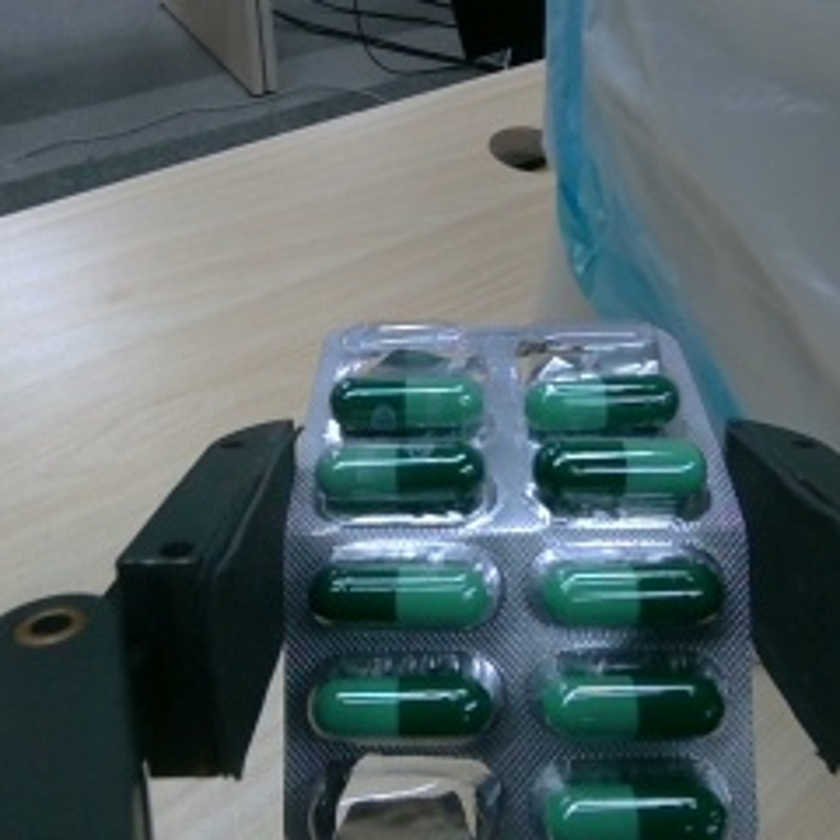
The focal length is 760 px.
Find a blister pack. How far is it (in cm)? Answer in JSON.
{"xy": [516, 673], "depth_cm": 8.1}
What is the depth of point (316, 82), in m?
1.753
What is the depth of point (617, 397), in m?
0.096
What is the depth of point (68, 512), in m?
0.276
